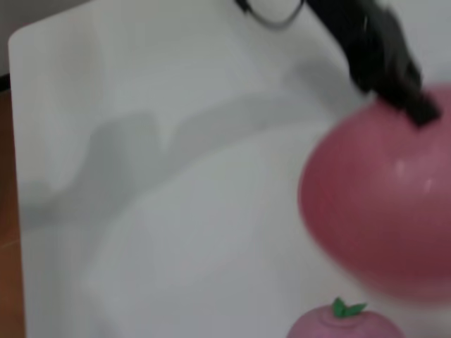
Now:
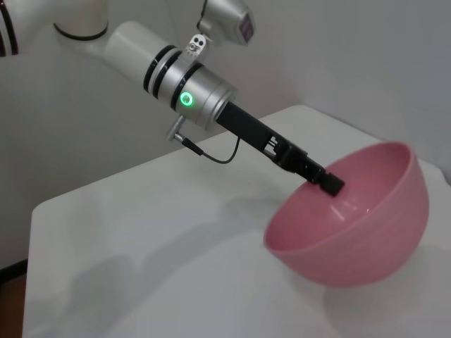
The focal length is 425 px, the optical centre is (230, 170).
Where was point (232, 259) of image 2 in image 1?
[254, 139]
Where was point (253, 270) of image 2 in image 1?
[278, 155]
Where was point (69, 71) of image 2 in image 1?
out of view
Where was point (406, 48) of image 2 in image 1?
out of view
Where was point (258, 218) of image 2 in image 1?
[284, 88]
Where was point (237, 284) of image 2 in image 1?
[260, 170]
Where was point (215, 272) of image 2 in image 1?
[234, 153]
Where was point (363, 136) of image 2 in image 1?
out of view
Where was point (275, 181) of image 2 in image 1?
[304, 38]
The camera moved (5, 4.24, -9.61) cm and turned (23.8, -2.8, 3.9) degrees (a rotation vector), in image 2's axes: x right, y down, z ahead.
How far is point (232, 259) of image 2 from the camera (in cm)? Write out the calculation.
Match in image 1: (254, 139)
Lens distortion: small
Corrected for the turn = (254, 139) rotated by (-23.8, 2.8, -3.9) degrees = (281, 319)
Disparity in y = 319 - 259 = 60 px
Pixels from centre = 319 - 170 = 149 px
Depth = (focal length * move down - pixels from centre * move ahead) / disparity = (425 * 4.24 - 149 * (-9.61)) / 60 = (1802 - (-1431.89)) / 60 = 3233.89 / 60 = 53.9 cm
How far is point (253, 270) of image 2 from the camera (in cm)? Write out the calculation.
Match in image 1: (278, 155)
Lens distortion: small
Corrected for the turn = (278, 155) rotated by (-23.8, 2.8, -3.9) degrees = (309, 336)
Disparity in y = 336 - 270 = 66 px
Pixels from centre = 336 - 170 = 166 px
Depth = (focal length * move down - pixels from centre * move ahead) / disparity = (425 * 4.24 - 166 * (-9.61)) / 66 = (1802 - (-1595.26)) / 66 = 3397.26 / 66 = 51.5 cm
